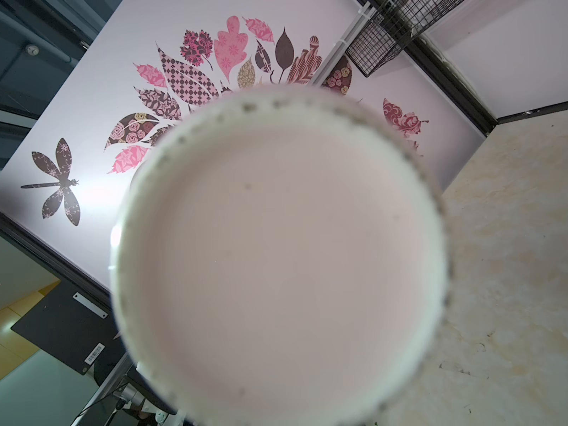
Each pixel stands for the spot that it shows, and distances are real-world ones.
[request] What's the length of the vector from the spot at pixel x=433, y=148 to the spot at pixel x=543, y=214?
[reply] My estimate is 33.4 cm.
[request] depth of the spot at pixel x=466, y=77
[reply] It's 64.1 cm away.
[request] Need depth of the spot at pixel x=363, y=71 from the camera.
[reply] Close to 64.2 cm.
[request] farther from camera: the spot at pixel x=544, y=56 or the spot at pixel x=479, y=365?
[reply] The spot at pixel x=544, y=56.
[request] When you look at this photo, can you tell me which of the two, the spot at pixel x=433, y=148 or the spot at pixel x=543, y=214, is positioned farther away from the camera that took it?
[reply] It's the spot at pixel x=433, y=148.
[request] the depth at the spot at pixel x=402, y=125?
[reply] It's about 68.7 cm away.
[request] How far is the spot at pixel x=466, y=77 from the spot at pixel x=479, y=365?
[reply] That's roughly 64.7 cm.
